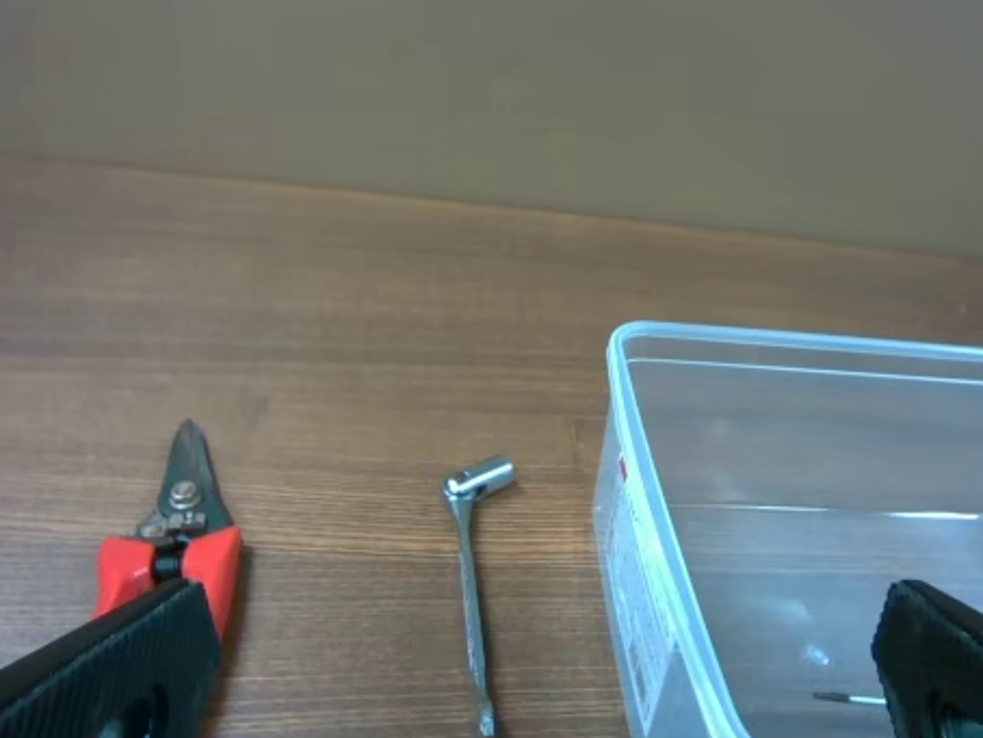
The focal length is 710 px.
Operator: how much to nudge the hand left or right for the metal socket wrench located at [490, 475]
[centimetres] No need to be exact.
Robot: 3 centimetres left
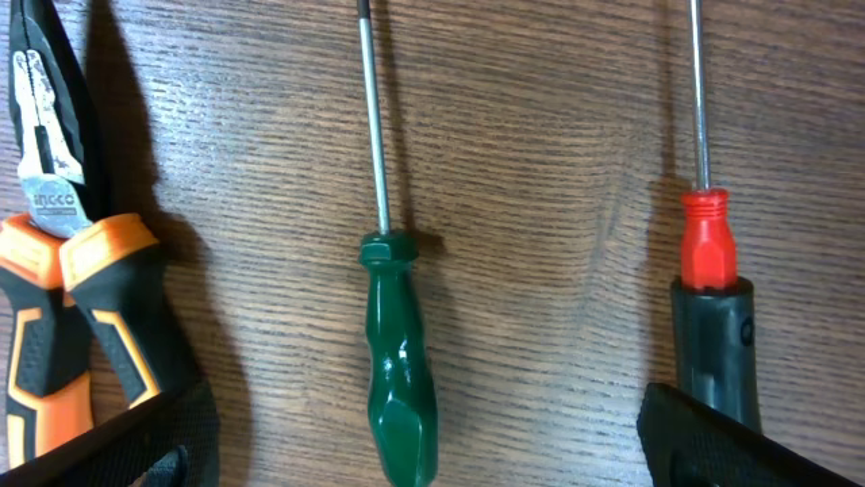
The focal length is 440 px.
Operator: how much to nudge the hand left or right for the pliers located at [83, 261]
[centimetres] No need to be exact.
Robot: 9 centimetres left
